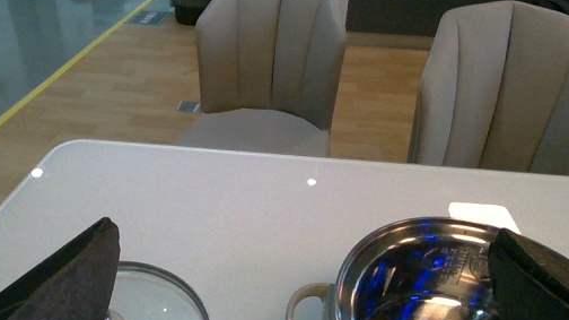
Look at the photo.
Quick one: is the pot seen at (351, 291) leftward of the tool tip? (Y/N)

N.

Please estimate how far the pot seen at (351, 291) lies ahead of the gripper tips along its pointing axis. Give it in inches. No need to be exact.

Approx. 7 in.

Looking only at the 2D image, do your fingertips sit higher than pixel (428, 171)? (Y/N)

N.

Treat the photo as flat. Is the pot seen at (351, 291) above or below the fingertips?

Below.

